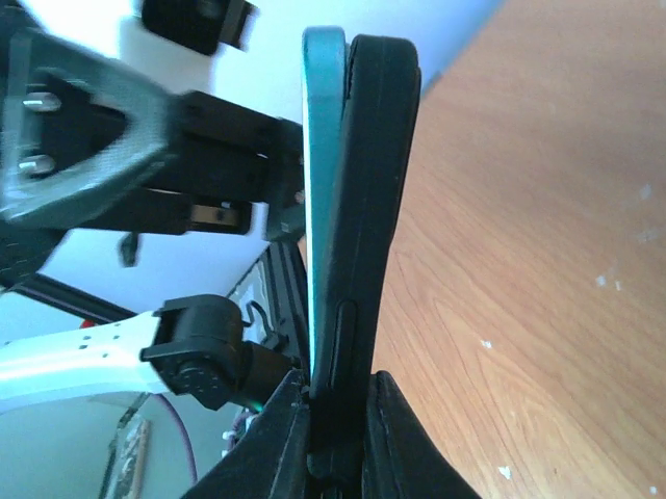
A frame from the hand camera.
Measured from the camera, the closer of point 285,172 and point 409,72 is point 409,72.
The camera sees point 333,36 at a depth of 7 centimeters.
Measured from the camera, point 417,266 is 38 centimeters away.
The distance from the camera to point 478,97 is 44 centimeters.
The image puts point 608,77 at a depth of 32 centimeters.
